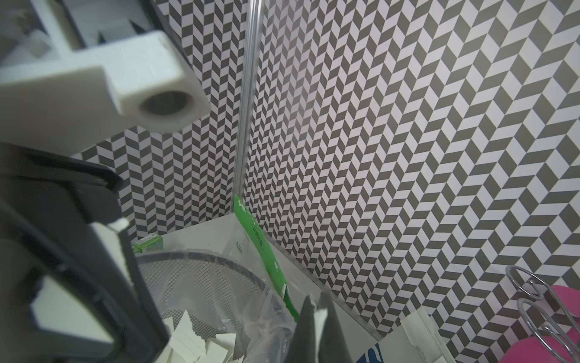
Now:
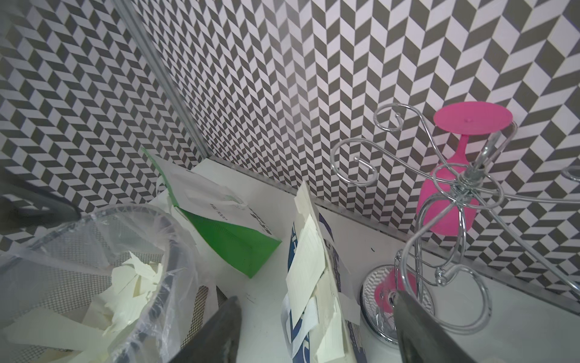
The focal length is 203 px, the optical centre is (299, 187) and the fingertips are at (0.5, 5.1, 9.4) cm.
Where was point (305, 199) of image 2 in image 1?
[427, 333]
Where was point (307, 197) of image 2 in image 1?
[426, 327]
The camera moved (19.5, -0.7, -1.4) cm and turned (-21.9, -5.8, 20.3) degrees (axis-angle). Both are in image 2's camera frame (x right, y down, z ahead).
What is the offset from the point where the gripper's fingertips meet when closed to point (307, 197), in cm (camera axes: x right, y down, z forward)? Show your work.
Match in image 1: (426, 327)
Lens distortion: small
Without the rotation = (426, 327) rotated by (21.9, 5.8, -20.3) degrees = (464, 190)
Disparity in x = 464 - 307 = 157 px
Pixels from centre = 464 - 299 = 165 px
Depth = (focal length * move right - pixels from centre * move ahead) / disparity = (203 * 19.5 - 165 * (-1.4)) / 157 = (3958.5 - (-231)) / 157 = 4189.5 / 157 = 26.7 cm
Right of the camera = (x - centre x) * depth / focal length = (307 - 299) * 26.7 / 203 = 1.1 cm
Down from the camera = (y - centre y) * depth / focal length = (197 - 187) * 26.7 / 203 = 1.3 cm
From the fingertips = (right, down, depth) - fingertips = (1.1, 1.3, 26.7) - (0.5, 5.1, 9.4) = (0.6, -3.8, 17.3) cm
Between the fingers? no
